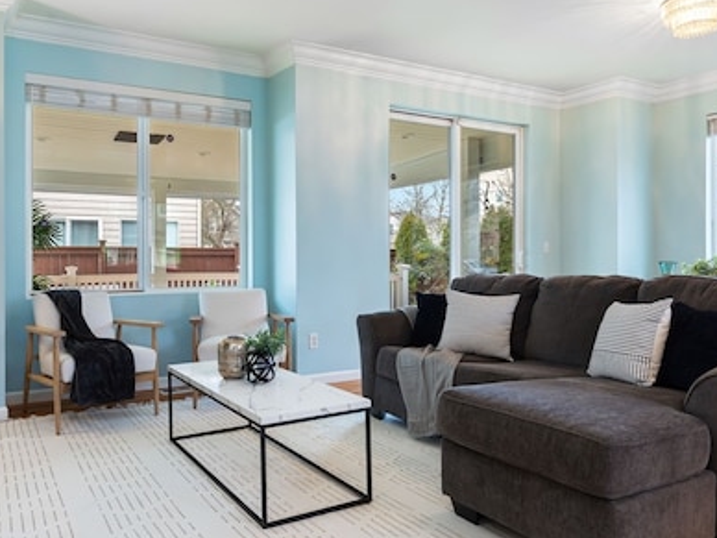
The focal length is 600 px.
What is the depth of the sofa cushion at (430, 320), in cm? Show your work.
Endpoints: (431, 292), (424, 347)
Real size ≈ 32.9 cm
Size in pixels = √((431 - 424)² + (347 - 292)²) = 55 px
Depth = focal length · real size / size in pixels = 600 · 32.9 / 55 = 358.9 cm
